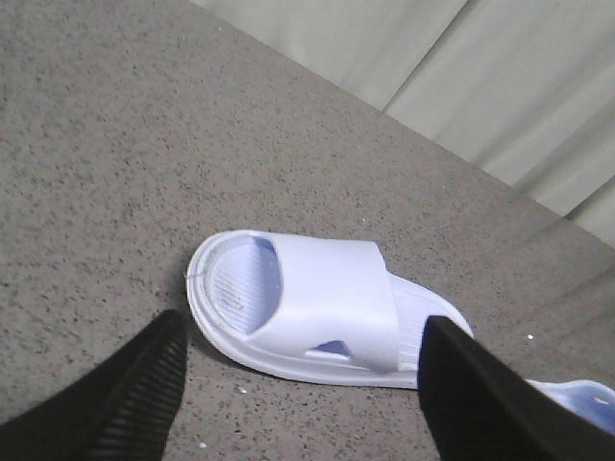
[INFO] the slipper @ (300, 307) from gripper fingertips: 15.5 cm
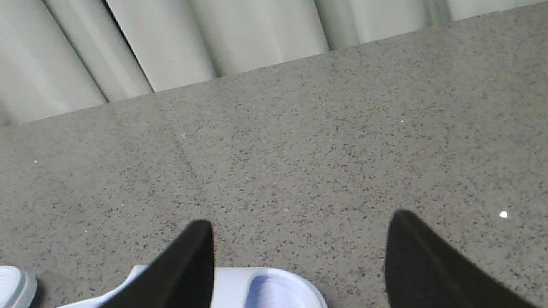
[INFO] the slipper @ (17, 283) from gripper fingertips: 34.8 cm
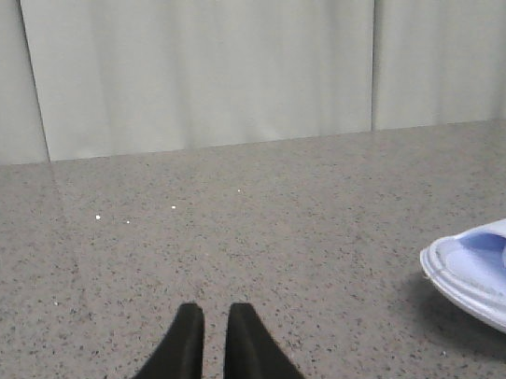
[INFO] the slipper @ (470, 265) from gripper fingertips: 19.5 cm
